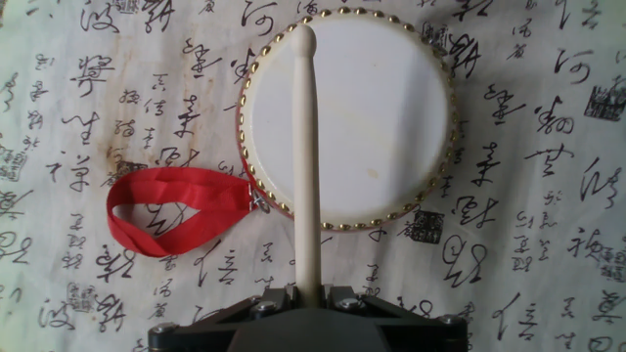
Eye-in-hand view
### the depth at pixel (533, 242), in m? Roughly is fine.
0.43

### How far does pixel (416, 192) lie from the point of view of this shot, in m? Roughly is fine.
0.32

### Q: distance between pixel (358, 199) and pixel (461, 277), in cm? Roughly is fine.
18

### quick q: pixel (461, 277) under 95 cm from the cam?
yes

